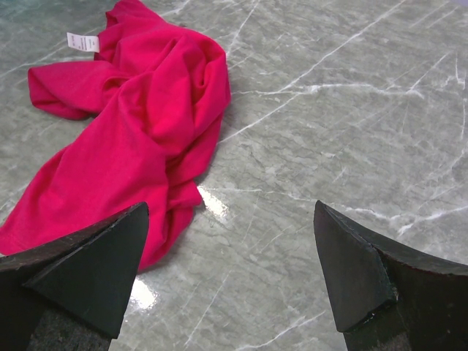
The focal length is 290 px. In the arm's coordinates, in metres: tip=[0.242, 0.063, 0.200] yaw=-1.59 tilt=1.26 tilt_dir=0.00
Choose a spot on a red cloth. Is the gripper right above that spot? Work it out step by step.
Red cloth: pixel (155, 84)
Going straight down, the gripper lands at: (243, 254)
Gap right in the picture ≈ -0.104 m
Gap up in the picture ≈ 0.187 m
Picture right, in the arm's axes = (cos(yaw), sin(yaw)) = (cos(-1.59), sin(-1.59)) = (-0.019, -1.000)
Picture up, in the arm's axes = (-sin(yaw), cos(yaw)) = (1.000, -0.019)
Move = gap right × picture right + gap up × picture up = -0.104 × (-0.019, -1.000) + 0.187 × (1.000, -0.019) = (0.189, 0.100) m
New position = tip + move = (0.242, 0.063) + (0.189, 0.100) = (0.431, 0.163) m
Length of the move = √(0.189² + 0.100²) = 0.214 m
Lined up (within 0.02 m)? 0.214 ≥ 0.02, so no
